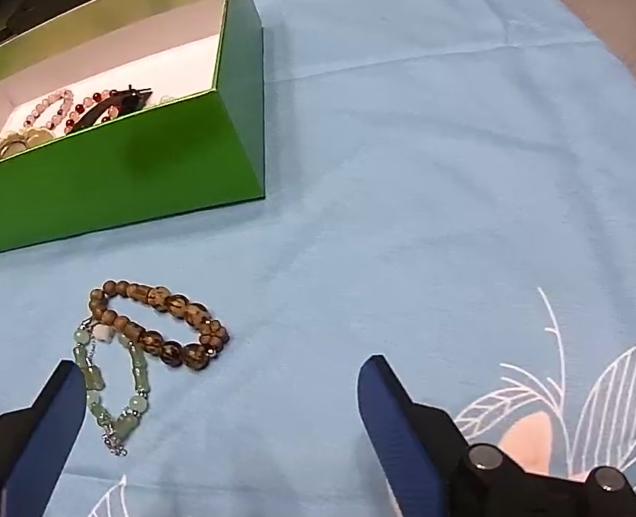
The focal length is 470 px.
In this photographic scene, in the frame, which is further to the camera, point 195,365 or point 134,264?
point 134,264

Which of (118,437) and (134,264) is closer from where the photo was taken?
(118,437)

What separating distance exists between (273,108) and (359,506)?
235 millimetres

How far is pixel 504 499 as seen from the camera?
72 mm

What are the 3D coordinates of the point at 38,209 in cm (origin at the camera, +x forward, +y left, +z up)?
(23.6, 16.1, 2.8)

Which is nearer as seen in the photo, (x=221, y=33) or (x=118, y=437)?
(x=118, y=437)

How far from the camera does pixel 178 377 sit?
19.7 cm

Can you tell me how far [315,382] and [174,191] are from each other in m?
0.12

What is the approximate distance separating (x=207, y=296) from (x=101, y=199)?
8.4cm

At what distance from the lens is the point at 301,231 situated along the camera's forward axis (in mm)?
231

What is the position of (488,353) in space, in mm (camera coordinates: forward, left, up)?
(179, -70, -38)

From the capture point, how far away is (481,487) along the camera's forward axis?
76 millimetres

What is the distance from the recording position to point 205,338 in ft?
0.65

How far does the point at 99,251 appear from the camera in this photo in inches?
9.86

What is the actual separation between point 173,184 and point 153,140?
32 mm

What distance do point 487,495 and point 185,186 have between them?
20.5 centimetres

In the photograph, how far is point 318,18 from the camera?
0.35 m

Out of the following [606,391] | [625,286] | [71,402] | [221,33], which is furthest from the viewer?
[221,33]

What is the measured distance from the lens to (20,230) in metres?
0.25

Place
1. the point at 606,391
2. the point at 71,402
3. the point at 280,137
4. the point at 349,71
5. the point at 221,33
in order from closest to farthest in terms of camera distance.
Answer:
the point at 71,402 → the point at 606,391 → the point at 221,33 → the point at 280,137 → the point at 349,71

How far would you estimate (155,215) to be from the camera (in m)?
0.25

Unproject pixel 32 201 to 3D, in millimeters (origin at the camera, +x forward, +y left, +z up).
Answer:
(230, 162, 32)

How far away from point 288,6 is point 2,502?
40.7 cm
